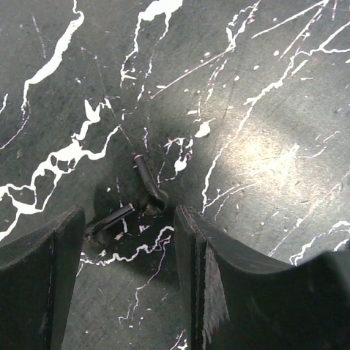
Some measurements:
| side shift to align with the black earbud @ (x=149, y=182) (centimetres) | 1.1 right |
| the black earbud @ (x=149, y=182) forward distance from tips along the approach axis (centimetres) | 1.7 |
